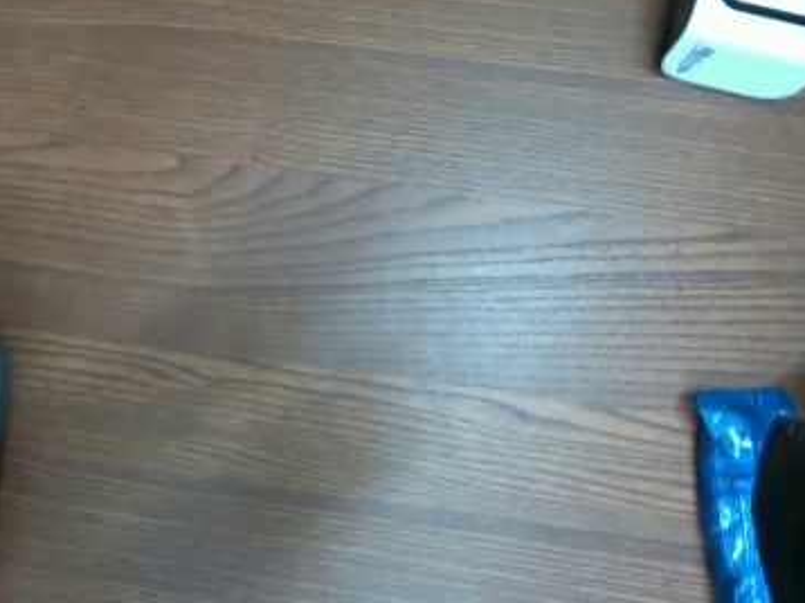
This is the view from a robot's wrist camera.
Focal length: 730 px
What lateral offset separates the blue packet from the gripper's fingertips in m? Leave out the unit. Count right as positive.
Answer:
0.23
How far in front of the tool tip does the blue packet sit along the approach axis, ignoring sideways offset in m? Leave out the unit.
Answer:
0.26
